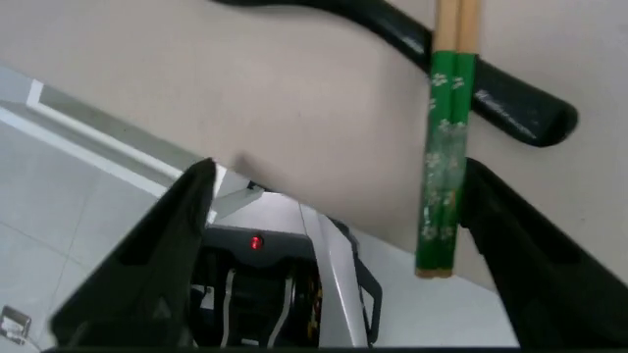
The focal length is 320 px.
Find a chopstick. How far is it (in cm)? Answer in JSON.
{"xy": [454, 45], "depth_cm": 10.5}
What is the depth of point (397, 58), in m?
0.126
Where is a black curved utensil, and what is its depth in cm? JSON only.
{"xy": [535, 117], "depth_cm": 11.2}
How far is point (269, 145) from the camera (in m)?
0.136
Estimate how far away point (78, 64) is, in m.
0.145
